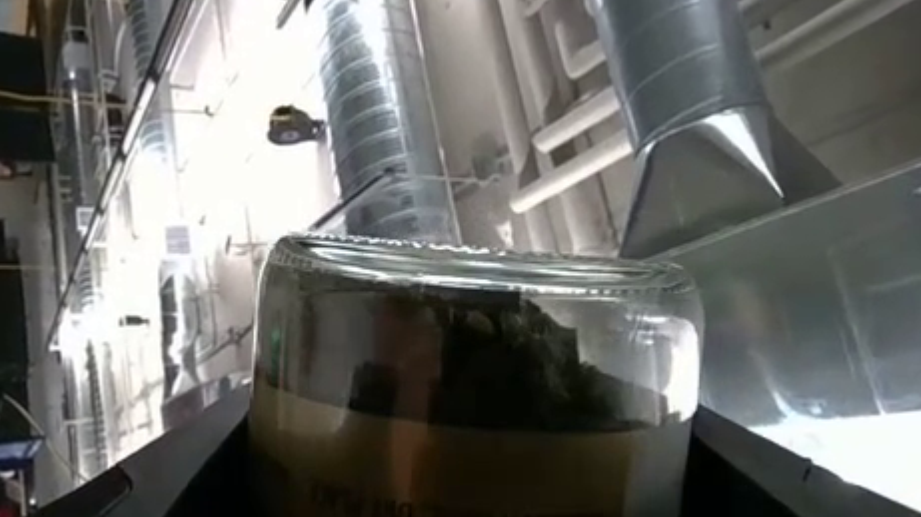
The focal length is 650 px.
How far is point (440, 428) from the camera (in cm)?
7.1
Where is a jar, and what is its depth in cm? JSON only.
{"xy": [474, 400], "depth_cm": 7.0}
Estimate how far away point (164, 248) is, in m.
4.715
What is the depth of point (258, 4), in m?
3.816
